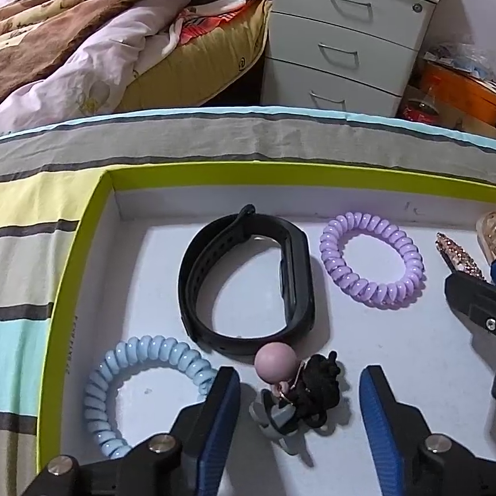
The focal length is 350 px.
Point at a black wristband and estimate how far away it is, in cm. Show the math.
Pixel: (221, 235)
Edges: (178, 288), (311, 272)
Span in the image = sqrt((311 - 178)**2 + (288 - 272)**2) = 134 px
Real span ~ 5.3 cm
Depth = focal length * real span / span in the image = 350 * 5.3 / 134 = 13.8 cm
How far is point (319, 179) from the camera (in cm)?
16.5
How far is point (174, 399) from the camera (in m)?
0.122
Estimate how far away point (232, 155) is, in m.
0.204
